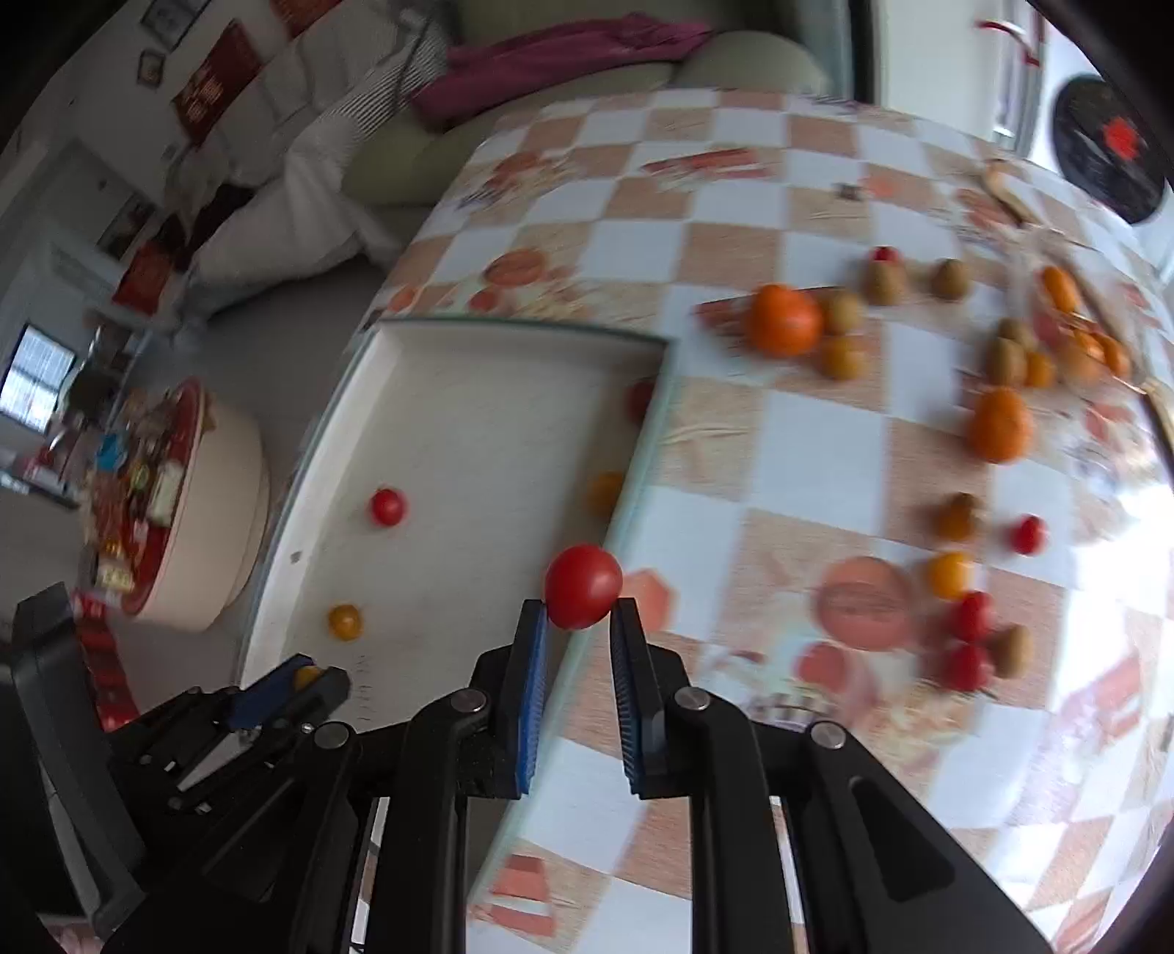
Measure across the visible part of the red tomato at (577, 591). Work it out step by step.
Actual span ~ 2.5 cm
Edges: (559, 628), (600, 547)
Span in pixels = sqrt((600 - 559)**2 + (628 - 547)**2) = 91 px
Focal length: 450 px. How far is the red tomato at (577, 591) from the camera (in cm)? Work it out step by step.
Distance = focal length * actual span / span in pixels = 450 * 2.5 / 91 = 12.4 cm
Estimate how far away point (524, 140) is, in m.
0.357
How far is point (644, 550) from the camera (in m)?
0.204
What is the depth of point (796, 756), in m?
0.063
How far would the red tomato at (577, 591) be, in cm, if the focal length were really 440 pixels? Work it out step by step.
Distance = focal length * actual span / span in pixels = 440 * 2.5 / 91 = 12.1 cm
